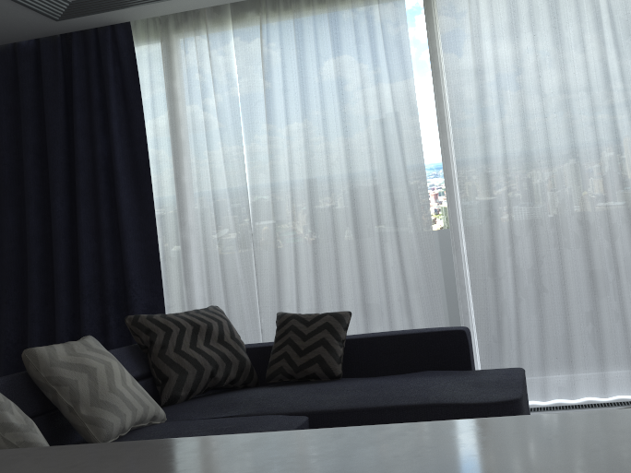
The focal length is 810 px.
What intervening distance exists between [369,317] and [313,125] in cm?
120

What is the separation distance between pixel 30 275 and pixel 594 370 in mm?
3471

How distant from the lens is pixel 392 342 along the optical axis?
13.6 ft

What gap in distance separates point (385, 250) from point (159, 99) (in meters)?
1.76

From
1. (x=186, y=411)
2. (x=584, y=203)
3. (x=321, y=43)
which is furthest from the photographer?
(x=321, y=43)

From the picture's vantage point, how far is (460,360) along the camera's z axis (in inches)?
159

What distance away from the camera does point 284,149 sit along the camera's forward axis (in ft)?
16.5

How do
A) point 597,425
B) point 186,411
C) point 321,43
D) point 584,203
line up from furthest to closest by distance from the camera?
point 321,43 → point 584,203 → point 186,411 → point 597,425

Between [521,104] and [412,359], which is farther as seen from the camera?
[521,104]

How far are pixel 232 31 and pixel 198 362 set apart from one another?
220 centimetres

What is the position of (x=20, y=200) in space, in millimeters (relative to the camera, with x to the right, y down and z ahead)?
(-1921, -239, 5419)

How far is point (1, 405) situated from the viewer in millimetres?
2459

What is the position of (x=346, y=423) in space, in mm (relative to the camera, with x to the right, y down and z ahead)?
(126, 751, 3332)

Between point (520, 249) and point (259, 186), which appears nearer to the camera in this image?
point (520, 249)

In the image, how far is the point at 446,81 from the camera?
4.68m

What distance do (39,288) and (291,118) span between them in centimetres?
194

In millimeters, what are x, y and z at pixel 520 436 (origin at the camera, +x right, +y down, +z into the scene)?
(120, 117, 479)

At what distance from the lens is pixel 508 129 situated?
460cm

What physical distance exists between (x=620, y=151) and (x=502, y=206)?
711 millimetres

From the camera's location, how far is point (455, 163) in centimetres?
480

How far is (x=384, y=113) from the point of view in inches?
188

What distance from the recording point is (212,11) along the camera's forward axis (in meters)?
5.12

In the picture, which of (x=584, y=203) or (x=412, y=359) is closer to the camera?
(x=412, y=359)
